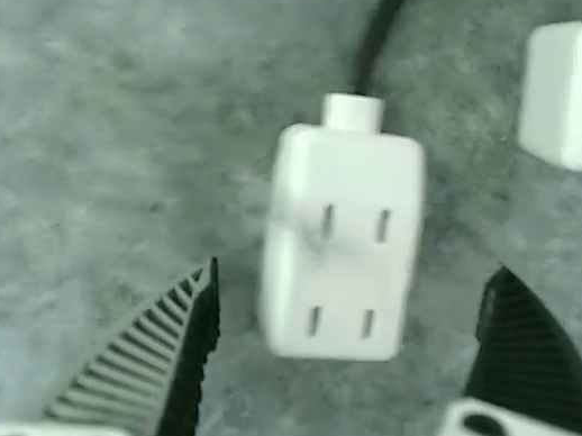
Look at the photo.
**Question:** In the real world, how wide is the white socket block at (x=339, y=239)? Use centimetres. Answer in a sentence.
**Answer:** To fit around the white socket block at (x=339, y=239), the fingers should spread 3.6 cm.

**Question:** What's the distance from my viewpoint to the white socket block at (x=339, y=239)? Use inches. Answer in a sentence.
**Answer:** The white socket block at (x=339, y=239) has a depth from the camera of 4.3 in.

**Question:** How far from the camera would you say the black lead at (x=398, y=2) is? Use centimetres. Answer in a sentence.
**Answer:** The distance from the camera to the black lead at (x=398, y=2) is 11.5 cm.

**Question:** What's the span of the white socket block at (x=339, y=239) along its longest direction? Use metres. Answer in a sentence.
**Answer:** End to end, the white socket block at (x=339, y=239) spans about 0.059 m.

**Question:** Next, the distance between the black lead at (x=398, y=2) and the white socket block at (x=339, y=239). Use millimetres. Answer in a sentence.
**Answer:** The white socket block at (x=339, y=239) lies at a distance from the black lead at (x=398, y=2) of about 55 mm.

